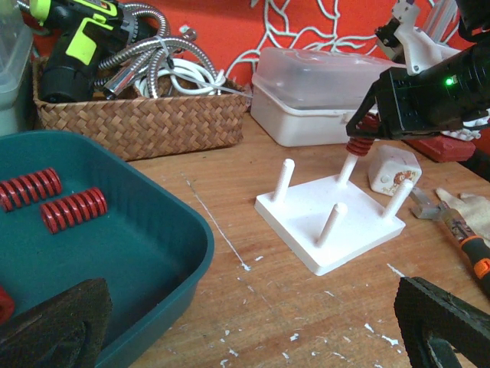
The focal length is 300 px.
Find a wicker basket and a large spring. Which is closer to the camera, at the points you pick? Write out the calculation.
Wicker basket: pixel (136, 126), depth: about 36.7 cm
Large spring: pixel (23, 191), depth: about 28.7 cm
Depths: 28.7 < 36.7
Answer: large spring
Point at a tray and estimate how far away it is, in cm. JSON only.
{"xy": [150, 247], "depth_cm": 28.8}
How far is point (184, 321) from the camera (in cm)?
24.1
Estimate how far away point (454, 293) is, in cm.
32.1
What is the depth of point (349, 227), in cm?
35.4
